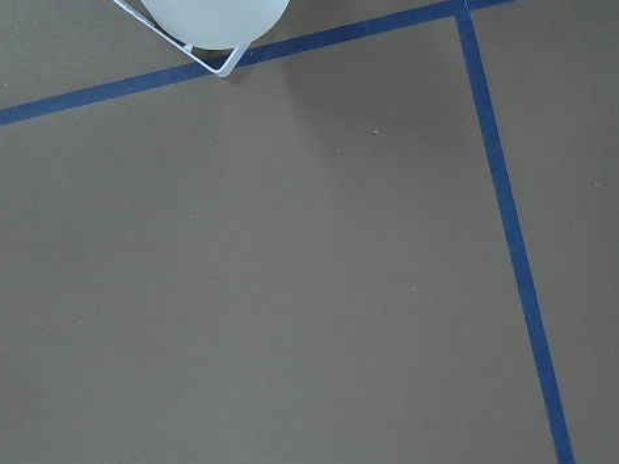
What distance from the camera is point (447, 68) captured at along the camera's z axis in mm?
367

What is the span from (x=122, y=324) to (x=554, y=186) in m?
0.282

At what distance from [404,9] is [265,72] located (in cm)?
9.5

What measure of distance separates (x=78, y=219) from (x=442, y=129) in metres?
0.237

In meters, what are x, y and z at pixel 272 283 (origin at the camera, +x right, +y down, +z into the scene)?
(-0.023, 0.032, 0.385)

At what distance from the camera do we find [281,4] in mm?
284

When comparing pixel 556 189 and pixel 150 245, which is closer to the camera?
pixel 556 189

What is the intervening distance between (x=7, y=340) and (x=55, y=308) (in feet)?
0.126

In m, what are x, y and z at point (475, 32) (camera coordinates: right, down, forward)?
(0.102, -0.123, 0.364)

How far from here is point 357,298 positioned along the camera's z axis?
37.9 centimetres

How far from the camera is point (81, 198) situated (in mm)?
397

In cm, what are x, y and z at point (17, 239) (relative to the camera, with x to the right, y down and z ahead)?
(-18.7, 0.4, 40.3)

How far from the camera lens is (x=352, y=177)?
1.235 ft

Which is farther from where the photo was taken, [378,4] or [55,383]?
[55,383]

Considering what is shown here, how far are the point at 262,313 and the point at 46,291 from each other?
0.140 meters

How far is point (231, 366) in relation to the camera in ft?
1.281

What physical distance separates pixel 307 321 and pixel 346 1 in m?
0.201

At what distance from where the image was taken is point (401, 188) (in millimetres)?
373

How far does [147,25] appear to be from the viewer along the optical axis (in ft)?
1.271

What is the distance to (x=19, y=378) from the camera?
407 millimetres
